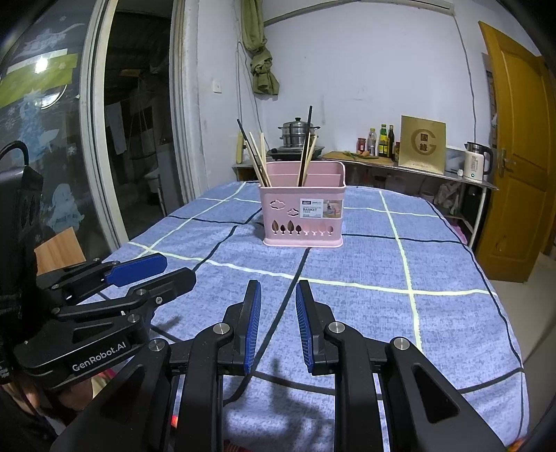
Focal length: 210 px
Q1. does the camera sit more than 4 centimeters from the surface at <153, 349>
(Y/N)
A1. Y

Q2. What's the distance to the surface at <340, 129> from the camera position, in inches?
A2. It's 59.1 inches away.

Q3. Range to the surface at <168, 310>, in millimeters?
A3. Estimated at 251 millimeters.

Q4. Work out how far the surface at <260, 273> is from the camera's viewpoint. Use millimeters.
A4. Roughly 319 millimeters from the viewpoint.

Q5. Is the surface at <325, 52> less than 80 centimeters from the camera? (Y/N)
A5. N

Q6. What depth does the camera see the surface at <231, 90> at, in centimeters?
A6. About 127.7 centimeters from the camera.

